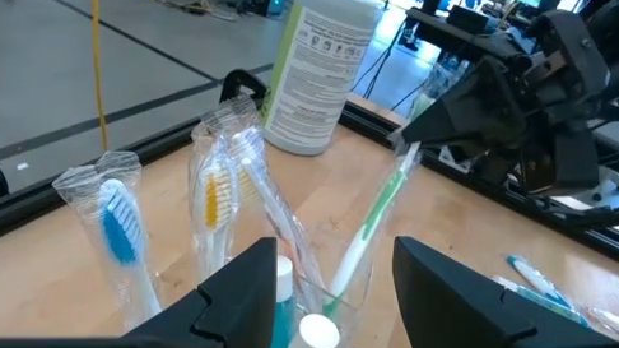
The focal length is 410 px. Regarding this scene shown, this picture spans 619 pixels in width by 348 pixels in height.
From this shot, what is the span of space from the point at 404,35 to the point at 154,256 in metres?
1.13

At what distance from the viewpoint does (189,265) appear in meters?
0.35

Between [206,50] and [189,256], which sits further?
[206,50]

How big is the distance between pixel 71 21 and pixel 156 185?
3.15m

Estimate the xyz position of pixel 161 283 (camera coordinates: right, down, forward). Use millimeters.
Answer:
(-118, 87, 323)

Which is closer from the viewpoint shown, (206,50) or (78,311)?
(78,311)

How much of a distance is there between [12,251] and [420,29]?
45.55 inches

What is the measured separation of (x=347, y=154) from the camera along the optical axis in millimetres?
623

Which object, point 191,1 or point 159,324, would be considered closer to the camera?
point 159,324

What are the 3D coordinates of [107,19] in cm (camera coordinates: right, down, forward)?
(-158.0, -120.4, 316.2)

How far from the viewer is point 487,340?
6.4 cm

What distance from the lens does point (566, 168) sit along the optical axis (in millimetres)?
304

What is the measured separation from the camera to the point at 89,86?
2237 millimetres

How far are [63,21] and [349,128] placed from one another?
2989 millimetres

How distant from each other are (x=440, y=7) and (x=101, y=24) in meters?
2.73

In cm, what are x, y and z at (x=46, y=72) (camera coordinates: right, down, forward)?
(-145.2, -56.2, 221.3)

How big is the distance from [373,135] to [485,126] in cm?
39.6

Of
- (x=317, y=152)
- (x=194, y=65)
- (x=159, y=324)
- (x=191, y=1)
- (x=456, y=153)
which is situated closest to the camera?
(x=159, y=324)

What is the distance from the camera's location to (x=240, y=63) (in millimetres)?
3294

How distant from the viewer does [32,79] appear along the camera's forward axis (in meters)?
2.11

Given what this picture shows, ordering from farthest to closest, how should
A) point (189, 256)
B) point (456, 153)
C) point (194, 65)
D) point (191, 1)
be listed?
point (191, 1)
point (194, 65)
point (456, 153)
point (189, 256)

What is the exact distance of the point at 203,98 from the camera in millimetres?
2547

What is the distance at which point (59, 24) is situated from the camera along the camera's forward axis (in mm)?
2778
